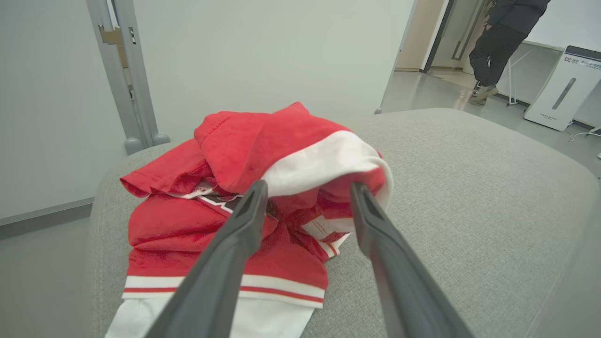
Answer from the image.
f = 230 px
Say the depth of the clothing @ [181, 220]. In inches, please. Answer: The depth is 6.3in.
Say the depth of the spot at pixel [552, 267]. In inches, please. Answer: The depth is 9.2in.
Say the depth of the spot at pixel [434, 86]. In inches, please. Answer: The depth is 105.8in.
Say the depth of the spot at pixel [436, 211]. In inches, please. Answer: The depth is 11.2in.
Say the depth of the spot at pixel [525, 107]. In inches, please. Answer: The depth is 93.0in.
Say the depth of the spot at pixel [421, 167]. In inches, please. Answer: The depth is 14.6in.
